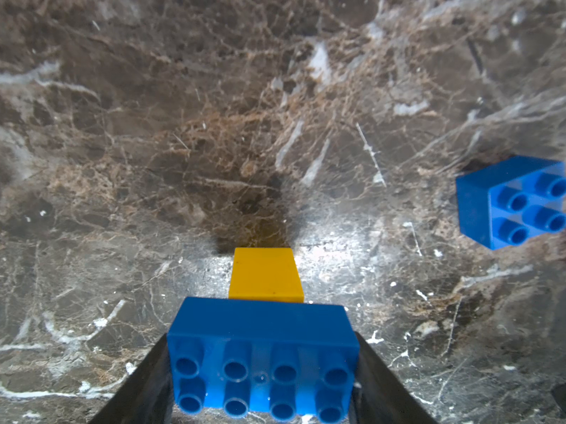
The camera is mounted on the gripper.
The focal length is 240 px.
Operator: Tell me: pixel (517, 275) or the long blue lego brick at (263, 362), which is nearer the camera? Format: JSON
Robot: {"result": "long blue lego brick at (263, 362)"}
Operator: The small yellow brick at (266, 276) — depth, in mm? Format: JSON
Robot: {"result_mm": 109}
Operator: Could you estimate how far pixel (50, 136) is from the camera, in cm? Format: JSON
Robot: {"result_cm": 10.2}
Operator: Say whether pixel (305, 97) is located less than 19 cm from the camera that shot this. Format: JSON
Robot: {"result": true}
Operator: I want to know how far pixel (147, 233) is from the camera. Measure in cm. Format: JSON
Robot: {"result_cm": 12.2}
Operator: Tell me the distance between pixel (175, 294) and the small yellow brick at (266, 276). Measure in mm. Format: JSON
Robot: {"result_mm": 66}
